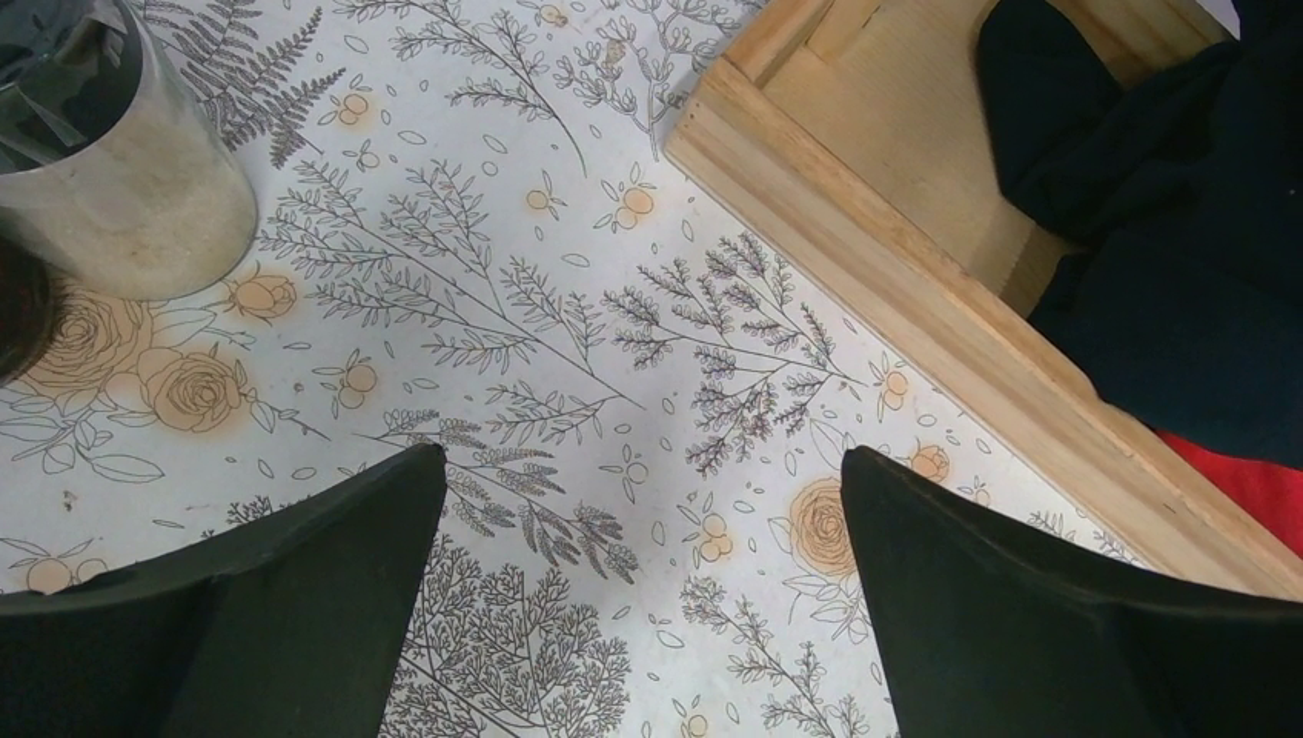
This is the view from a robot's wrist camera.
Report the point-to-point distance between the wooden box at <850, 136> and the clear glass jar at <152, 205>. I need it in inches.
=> 10.8 inches
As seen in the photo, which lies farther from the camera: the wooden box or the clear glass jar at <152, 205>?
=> the wooden box
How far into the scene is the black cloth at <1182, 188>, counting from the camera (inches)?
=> 10.1 inches
